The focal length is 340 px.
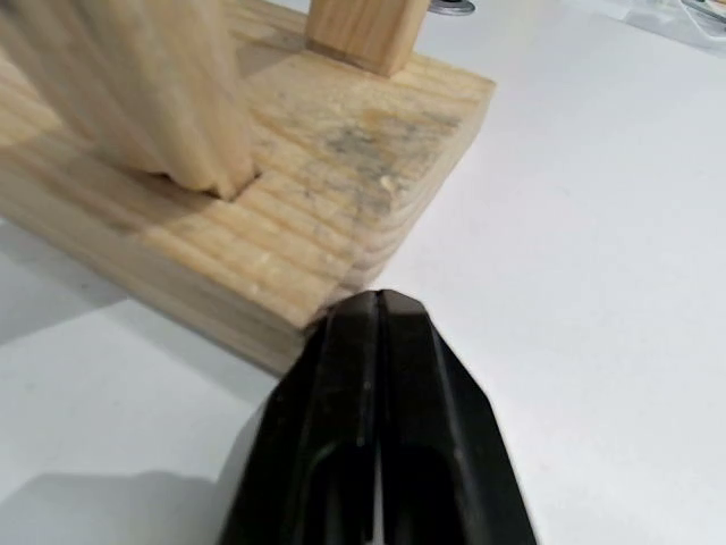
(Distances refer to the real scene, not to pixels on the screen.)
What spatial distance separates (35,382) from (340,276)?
0.256 ft

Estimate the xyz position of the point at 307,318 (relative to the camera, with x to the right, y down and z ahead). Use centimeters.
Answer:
(-1.3, 0.6, 7.3)

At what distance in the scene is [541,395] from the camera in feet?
0.31

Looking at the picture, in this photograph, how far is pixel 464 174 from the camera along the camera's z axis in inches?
5.54

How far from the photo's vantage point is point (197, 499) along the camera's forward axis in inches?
2.89

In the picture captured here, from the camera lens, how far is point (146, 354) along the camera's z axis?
88mm

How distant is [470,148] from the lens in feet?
0.50

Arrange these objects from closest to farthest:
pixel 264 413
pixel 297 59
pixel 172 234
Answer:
pixel 264 413 → pixel 172 234 → pixel 297 59

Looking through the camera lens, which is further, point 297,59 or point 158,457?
point 297,59

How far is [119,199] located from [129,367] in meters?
0.04

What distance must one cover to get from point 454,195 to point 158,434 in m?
0.12

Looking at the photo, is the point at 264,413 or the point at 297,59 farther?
the point at 297,59

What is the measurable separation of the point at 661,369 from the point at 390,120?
4.53 inches

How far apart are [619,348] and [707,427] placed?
2.8 centimetres

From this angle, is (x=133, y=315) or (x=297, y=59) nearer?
(x=133, y=315)

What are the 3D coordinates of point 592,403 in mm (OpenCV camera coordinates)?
(61, 31, 94)

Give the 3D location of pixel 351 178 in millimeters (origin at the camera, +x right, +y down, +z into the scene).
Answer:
(-5, -31, 97)

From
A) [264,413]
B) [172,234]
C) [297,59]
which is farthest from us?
[297,59]

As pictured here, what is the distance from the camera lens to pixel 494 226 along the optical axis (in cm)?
12.6

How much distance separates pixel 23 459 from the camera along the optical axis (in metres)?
0.07

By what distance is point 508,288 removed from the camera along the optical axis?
0.368ft

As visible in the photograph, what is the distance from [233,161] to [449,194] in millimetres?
81

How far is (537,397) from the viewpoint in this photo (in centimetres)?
9.3
